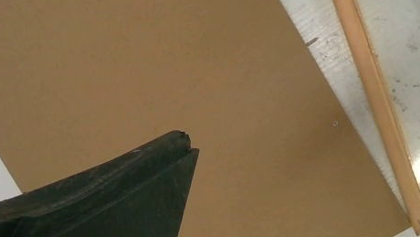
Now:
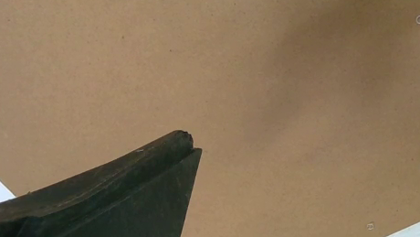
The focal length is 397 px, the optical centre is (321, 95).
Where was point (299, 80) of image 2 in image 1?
[263, 159]
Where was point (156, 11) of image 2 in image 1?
[178, 113]
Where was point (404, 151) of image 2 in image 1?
[329, 209]
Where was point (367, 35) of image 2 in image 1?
[304, 131]
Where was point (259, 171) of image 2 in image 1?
[232, 223]
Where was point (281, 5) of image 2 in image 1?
[254, 112]
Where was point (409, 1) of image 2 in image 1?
[328, 112]
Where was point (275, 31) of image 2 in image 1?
[249, 128]
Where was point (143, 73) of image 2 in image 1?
hidden
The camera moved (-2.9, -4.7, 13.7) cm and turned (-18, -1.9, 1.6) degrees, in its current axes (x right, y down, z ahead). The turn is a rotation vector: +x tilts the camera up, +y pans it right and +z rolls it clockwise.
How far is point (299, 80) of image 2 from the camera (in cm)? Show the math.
Match in image 1: (263, 159)
Lens distortion: small
Corrected for the turn = (263, 159) rotated by (18, 1.9, -1.6) degrees = (277, 35)
Shift in y = 35 - 80 = -45 px
Pixels from centre = 35 - 95 = -60 px
Depth = (focal length * move down - pixels from centre * move ahead) / shift = (397 * (-4.7) - (-60) * 13.7) / (-45) = (-1865.9 - (-822)) / (-45) = -1043.9 / (-45) = 23.2 cm
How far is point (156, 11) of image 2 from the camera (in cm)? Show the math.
Match in image 1: (178, 113)
Lens distortion: small
Corrected for the turn = (178, 113) rotated by (18, 1.9, -1.6) degrees = (187, -10)
Shift in x = 187 - 156 = 31 px
Pixels from centre = 187 - 321 = -134 px
Depth = (focal length * move right - pixels from centre * move ahead) / shift = (397 * (-2.9) - (-134) * 13.7) / 31 = (-1151.3 - (-1835.8)) / 31 = 684.5 / 31 = 22.1 cm
